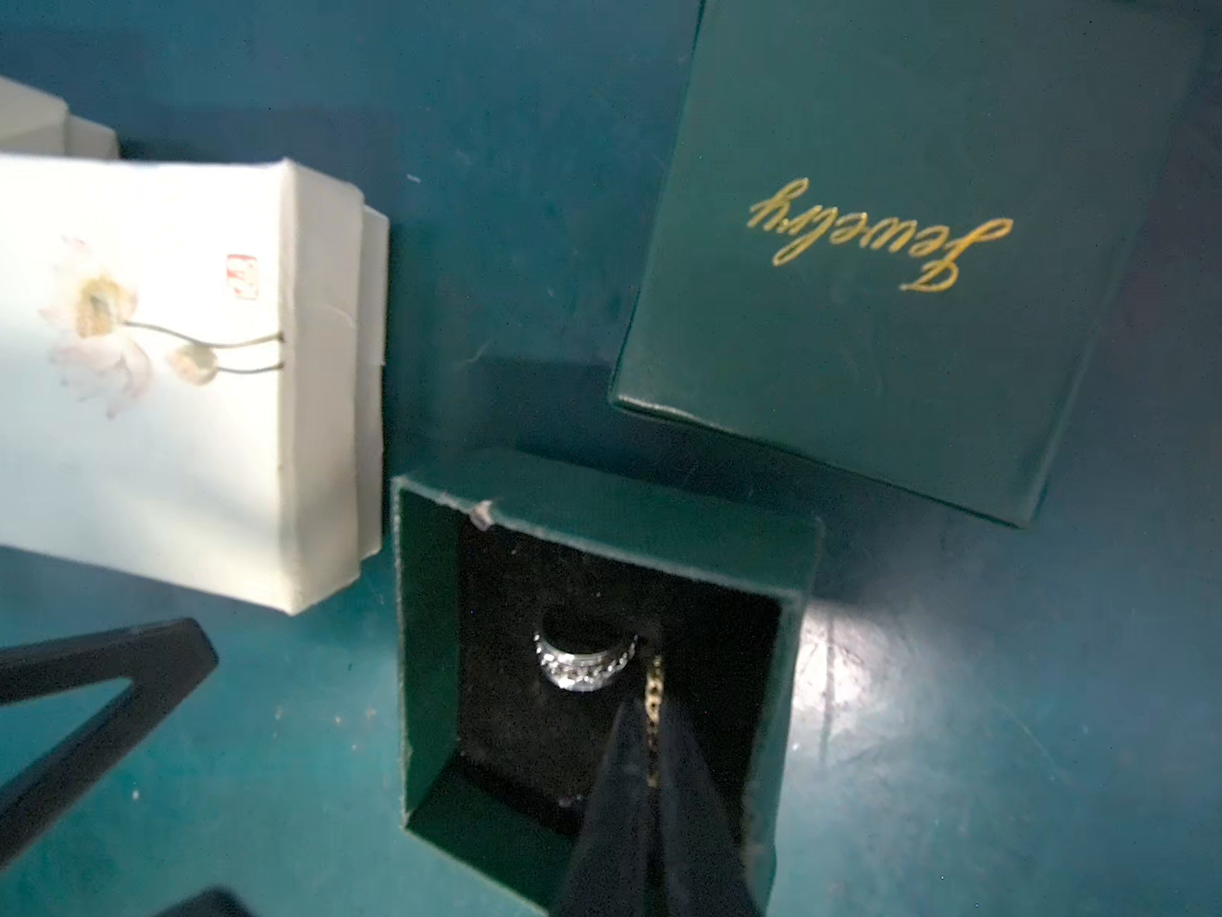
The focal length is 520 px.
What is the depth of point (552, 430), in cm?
13.5
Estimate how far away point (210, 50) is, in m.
0.14
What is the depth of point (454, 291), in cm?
13.5
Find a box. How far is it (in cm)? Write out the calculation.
Location: (916, 163)
Endpoints: (676, 146), (1120, 278)
Size in pixels = √((1120 - 676)² + (278 - 146)²) = 463 px
Actual size ≈ 8.1 cm
Depth = focal length × actual size / size in pixels = 520 × 8.1 / 463 = 9.1 cm
